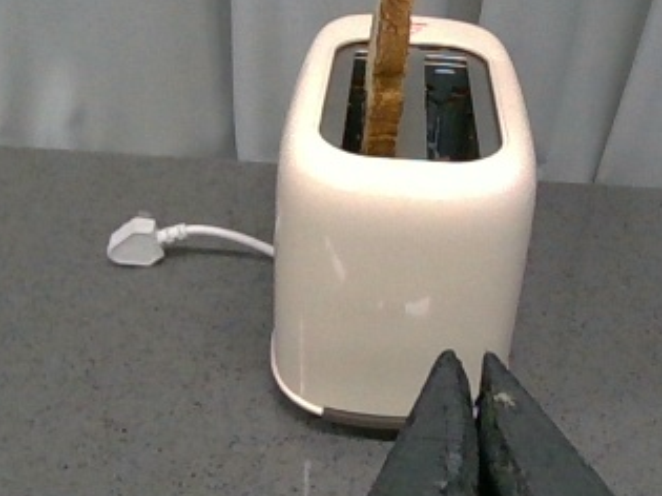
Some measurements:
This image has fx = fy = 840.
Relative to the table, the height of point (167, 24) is 113 mm.
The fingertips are 279 mm off the table.
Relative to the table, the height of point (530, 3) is 152 mm.
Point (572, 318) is 0 mm above the table.
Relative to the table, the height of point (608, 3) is 151 mm.
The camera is 350 mm above the table.
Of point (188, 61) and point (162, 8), point (188, 61) is lower.
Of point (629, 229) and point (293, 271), point (629, 229) is lower.
